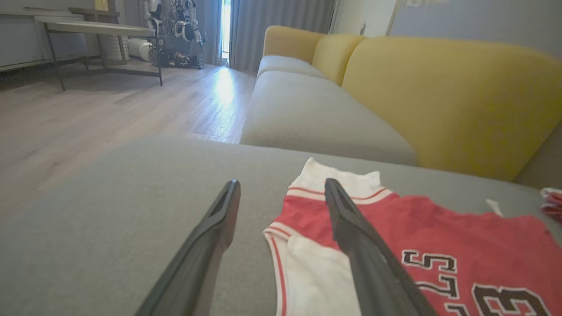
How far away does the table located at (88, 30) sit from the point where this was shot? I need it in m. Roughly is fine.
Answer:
approx. 1.41 m
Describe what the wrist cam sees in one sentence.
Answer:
A gripper's two dark fingers point at a red and white garment with lettering lying on a grey surface, with a yellow-backed sofa and a wood-look floor behind.
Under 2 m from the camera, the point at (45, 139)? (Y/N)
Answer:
Y
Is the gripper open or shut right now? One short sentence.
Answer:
The gripper is open.
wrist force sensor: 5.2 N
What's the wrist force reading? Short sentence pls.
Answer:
The wrist force sensor reads 5.2 N.
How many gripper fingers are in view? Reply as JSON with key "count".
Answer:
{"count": 2}
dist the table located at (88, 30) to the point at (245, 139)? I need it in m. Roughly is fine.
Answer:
approx. 1.68 m
